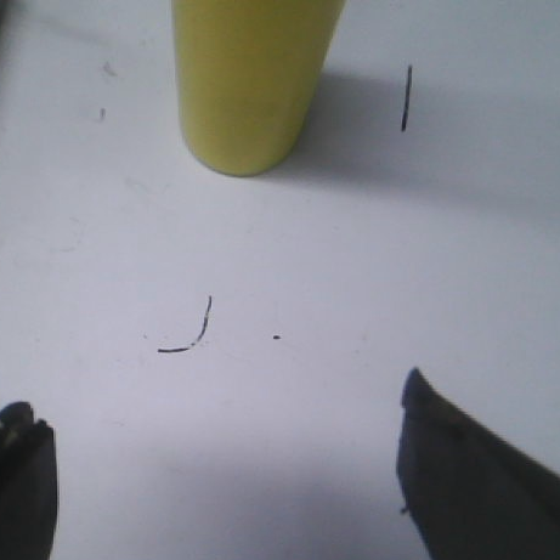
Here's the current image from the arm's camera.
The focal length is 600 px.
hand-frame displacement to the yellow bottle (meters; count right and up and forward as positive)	(0.010, 0.070, 0.117)
